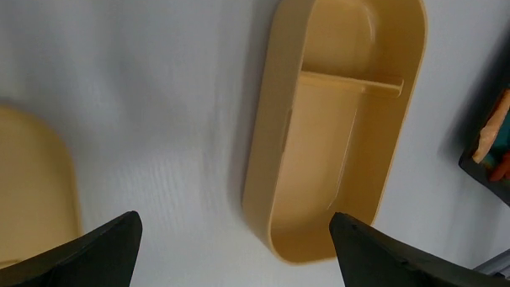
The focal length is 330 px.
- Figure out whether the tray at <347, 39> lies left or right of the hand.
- right
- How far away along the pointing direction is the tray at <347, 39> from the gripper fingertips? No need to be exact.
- 0.14 m
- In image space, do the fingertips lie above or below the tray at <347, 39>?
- below
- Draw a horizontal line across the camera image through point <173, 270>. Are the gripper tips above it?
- yes
